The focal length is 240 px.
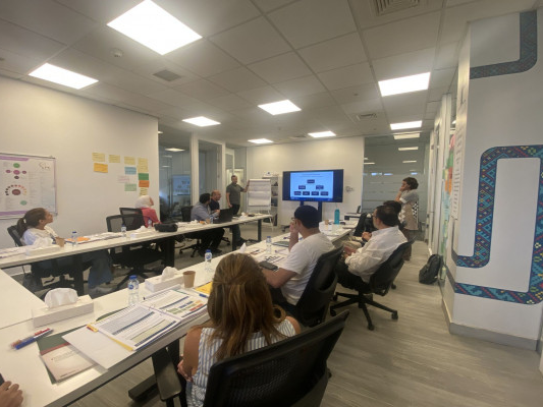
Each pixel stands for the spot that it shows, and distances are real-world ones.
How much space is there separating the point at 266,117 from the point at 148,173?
278 centimetres

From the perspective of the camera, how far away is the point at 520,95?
2.13 metres

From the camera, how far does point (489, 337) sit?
2299mm

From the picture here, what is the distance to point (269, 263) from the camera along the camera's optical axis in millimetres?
2049

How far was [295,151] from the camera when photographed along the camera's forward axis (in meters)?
7.97

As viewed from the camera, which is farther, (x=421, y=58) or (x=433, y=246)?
(x=433, y=246)

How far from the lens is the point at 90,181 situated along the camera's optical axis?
163 inches

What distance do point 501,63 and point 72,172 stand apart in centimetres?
562

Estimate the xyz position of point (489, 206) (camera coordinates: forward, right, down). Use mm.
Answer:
(2258, 1915, 23)

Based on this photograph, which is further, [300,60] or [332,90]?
[332,90]

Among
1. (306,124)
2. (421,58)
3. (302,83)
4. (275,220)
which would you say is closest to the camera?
(421,58)

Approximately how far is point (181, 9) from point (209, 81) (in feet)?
4.56

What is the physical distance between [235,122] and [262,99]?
5.17 feet

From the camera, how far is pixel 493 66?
2.20m

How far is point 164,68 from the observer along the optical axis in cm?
299

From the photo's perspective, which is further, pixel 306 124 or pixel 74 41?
pixel 306 124

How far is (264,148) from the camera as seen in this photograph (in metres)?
8.48

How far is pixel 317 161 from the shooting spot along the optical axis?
768cm

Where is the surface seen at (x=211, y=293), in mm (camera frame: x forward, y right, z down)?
(873, -221, 328)

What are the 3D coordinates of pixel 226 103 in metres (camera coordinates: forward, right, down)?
(4.26, -0.80, -1.77)

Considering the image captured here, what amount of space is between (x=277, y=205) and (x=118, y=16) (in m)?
6.64

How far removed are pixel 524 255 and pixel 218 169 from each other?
707 centimetres

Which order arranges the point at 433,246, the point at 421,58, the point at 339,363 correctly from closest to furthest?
the point at 339,363, the point at 421,58, the point at 433,246
